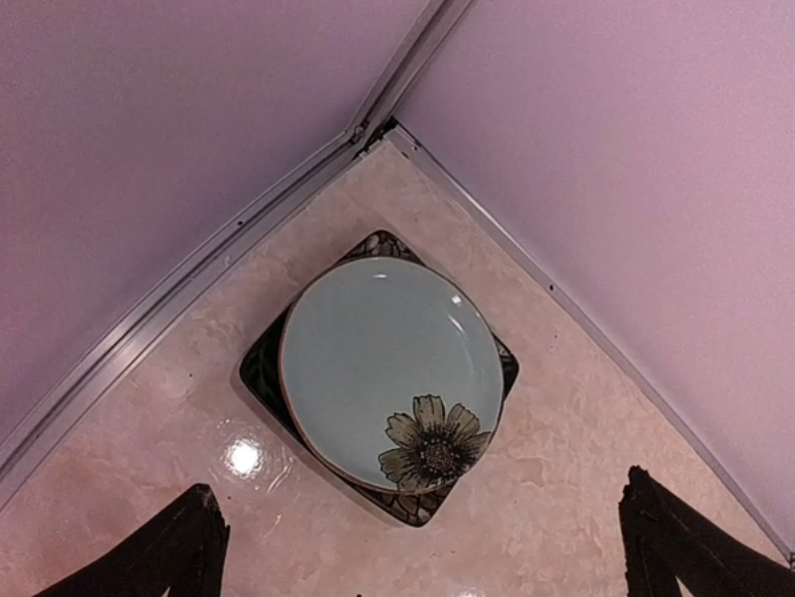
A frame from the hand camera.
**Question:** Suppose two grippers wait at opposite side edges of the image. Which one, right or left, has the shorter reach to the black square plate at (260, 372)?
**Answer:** left

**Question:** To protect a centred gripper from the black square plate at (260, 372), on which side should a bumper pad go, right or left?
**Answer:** left

